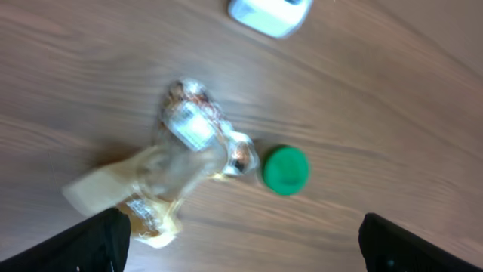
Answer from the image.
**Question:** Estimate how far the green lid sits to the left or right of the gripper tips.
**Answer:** right 54 millimetres

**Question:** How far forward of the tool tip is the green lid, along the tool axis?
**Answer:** 186 millimetres

